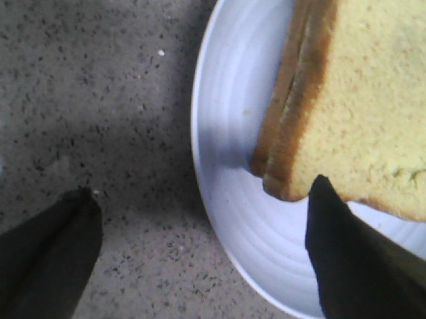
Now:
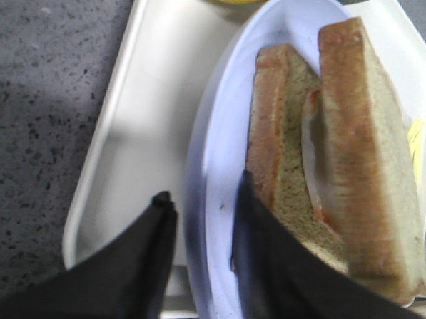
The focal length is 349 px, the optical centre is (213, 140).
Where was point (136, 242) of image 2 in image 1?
on the gripper
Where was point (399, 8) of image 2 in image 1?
out of view
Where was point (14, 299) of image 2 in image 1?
on the gripper
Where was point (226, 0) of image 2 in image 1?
out of view
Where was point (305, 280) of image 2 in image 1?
on the gripper
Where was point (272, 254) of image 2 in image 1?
on the gripper
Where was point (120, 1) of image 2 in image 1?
out of view
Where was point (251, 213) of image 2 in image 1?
on the gripper
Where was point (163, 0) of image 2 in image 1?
out of view
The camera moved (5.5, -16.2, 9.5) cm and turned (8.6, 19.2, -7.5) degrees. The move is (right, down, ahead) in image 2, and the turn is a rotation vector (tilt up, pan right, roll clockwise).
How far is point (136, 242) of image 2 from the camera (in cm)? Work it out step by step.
Match in image 1: it moves with the camera, so can't triangulate
Estimated depth ≈ 8.4 cm
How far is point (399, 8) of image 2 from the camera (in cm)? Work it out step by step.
Match in image 1: out of view, so can't triangulate
Estimated depth ≈ 33.6 cm
